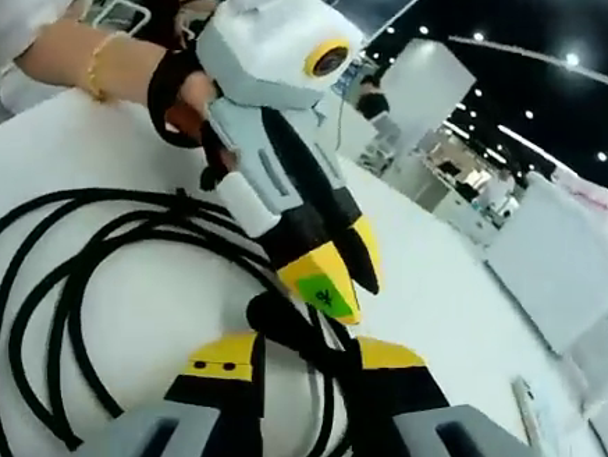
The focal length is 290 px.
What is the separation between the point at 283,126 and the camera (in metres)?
0.169

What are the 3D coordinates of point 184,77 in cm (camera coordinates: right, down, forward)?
(-7.0, -8.4, 14.2)

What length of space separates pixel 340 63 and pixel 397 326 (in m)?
0.191

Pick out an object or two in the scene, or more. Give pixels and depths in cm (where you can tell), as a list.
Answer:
- data cable (63,321)
- tabletop (160,307): 12.2 cm
- Velcro strap (285,321): 13.8 cm

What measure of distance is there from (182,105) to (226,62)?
6.0 cm

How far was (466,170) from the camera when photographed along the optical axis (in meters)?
3.617

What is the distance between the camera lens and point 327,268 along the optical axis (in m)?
0.145

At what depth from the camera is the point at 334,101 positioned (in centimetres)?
194.6

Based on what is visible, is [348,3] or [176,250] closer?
[176,250]

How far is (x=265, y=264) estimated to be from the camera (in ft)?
0.613

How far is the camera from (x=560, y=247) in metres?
0.484

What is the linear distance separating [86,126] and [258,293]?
17.9 cm

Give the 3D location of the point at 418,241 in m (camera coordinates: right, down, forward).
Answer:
(0.179, 0.023, 0.439)

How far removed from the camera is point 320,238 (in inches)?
5.89

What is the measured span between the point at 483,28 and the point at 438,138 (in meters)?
1.839

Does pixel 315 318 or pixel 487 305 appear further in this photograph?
pixel 487 305

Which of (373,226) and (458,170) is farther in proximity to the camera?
(458,170)

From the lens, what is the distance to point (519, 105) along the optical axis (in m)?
3.733
